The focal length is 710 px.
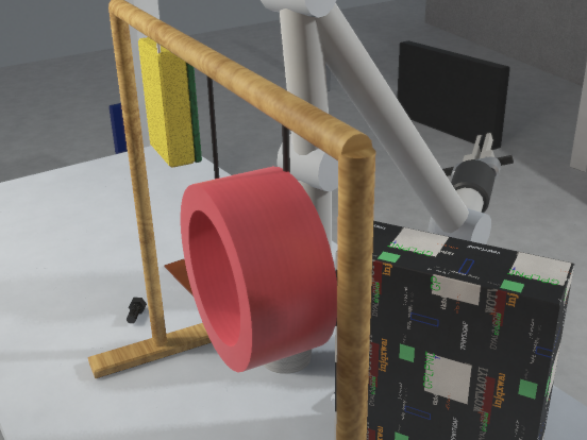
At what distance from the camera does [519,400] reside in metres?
0.552

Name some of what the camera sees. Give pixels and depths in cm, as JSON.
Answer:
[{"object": "box", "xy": [462, 364], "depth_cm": 56.3}, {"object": "sponge", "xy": [170, 104], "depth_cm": 56.7}, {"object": "bolt", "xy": [135, 309], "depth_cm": 86.4}]

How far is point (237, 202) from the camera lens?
1.161 feet

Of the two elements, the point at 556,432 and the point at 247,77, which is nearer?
the point at 247,77

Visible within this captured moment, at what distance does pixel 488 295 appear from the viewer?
1.725 ft

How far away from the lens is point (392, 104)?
0.794m

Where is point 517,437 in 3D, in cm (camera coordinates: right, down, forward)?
(17.5, 17.0, 56.7)

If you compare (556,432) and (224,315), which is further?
(556,432)

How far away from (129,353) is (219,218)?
489mm

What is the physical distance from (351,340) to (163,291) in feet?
2.004

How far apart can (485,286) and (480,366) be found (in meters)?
0.071

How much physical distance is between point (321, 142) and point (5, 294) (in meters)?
0.731

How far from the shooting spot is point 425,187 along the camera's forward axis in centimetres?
86.6

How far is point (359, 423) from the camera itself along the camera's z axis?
14.68 inches

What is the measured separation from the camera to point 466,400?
57.6 centimetres

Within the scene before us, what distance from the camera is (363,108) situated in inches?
31.18

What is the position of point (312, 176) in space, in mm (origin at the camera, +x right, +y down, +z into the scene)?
(20, -48, 787)
